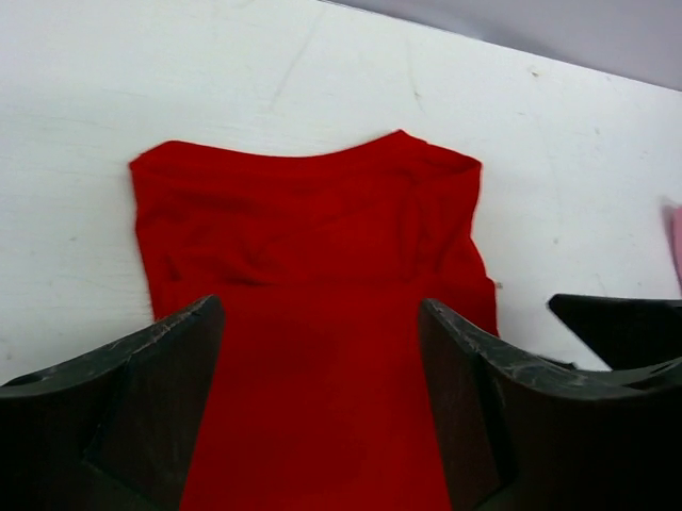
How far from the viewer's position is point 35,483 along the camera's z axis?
0.063 m

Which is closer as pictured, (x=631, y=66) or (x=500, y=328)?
(x=500, y=328)

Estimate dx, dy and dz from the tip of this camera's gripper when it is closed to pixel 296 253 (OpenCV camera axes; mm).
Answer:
(-18, -20, 118)

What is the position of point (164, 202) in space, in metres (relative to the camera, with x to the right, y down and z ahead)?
(-0.099, -0.033, 0.245)

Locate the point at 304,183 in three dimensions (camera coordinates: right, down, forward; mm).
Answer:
(-19, -51, 281)

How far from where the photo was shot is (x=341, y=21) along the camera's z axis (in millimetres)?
323

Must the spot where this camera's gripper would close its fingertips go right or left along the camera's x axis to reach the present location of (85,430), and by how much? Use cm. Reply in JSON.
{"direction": "left", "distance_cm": 3.7}

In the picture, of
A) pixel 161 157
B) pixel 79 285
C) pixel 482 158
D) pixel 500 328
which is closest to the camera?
pixel 79 285

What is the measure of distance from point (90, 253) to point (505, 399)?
0.233 m

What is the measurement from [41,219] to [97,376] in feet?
0.640

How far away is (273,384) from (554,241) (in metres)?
0.257

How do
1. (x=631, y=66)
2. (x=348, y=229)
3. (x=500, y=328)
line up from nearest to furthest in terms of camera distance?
(x=348, y=229) < (x=500, y=328) < (x=631, y=66)

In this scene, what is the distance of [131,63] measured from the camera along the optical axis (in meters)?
0.262

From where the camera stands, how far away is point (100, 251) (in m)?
0.235

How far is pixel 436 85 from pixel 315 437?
0.280 meters

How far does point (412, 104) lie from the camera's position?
1.075 ft

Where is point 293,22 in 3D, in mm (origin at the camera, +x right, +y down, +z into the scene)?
(-29, -176, 309)

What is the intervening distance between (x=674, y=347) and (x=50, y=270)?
0.336 metres

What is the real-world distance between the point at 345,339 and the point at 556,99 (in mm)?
305

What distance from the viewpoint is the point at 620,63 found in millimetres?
406

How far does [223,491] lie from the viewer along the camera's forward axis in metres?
0.229

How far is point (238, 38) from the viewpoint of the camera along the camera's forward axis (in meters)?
0.290

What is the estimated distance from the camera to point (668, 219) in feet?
1.303

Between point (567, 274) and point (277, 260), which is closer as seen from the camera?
point (277, 260)

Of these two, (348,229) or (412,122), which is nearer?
(348,229)

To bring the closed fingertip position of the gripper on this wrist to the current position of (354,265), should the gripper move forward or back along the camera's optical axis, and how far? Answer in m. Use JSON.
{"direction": "forward", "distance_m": 0.129}

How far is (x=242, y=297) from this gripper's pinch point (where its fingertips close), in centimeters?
11.2
